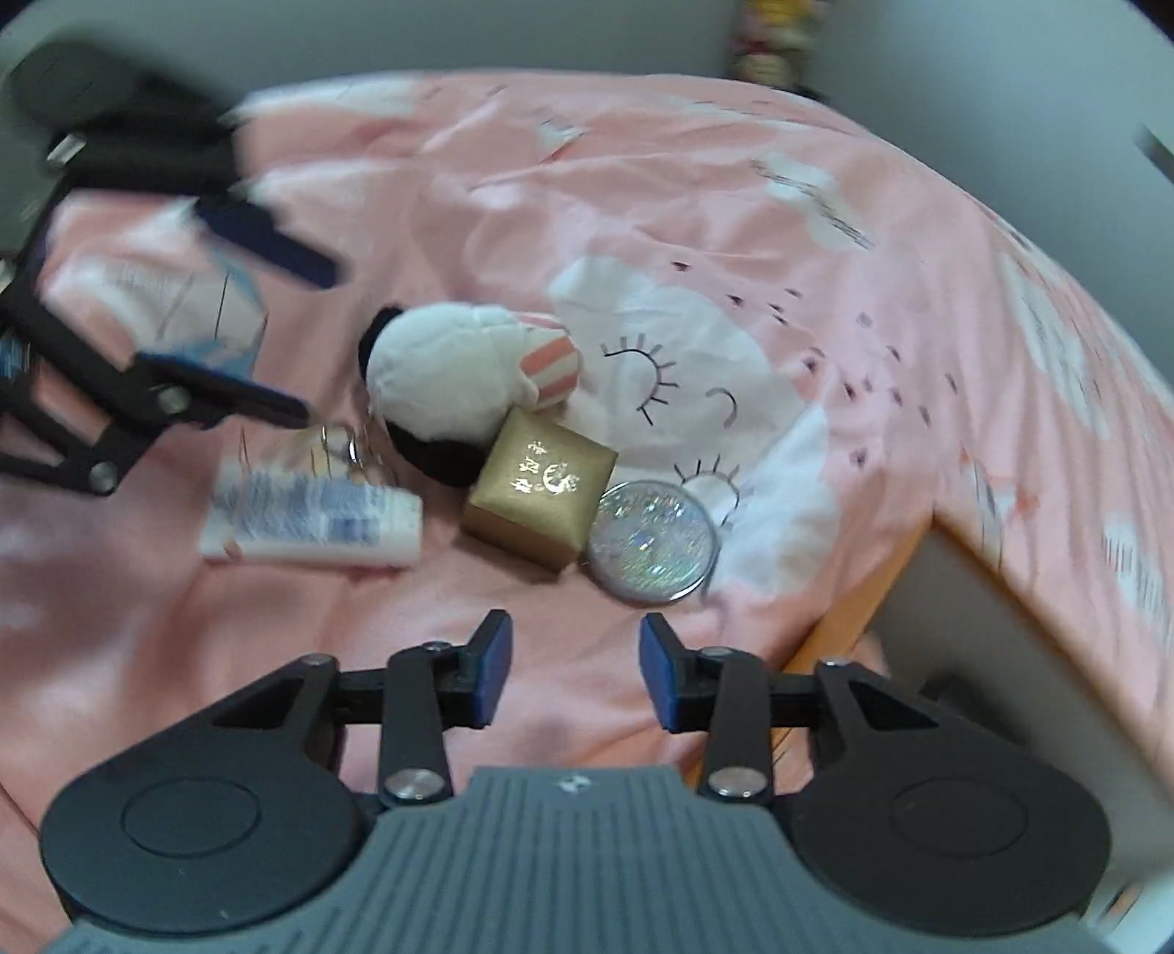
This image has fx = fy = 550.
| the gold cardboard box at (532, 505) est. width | 5.8 centimetres |
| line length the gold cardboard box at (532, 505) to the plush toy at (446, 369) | 7.7 centimetres |
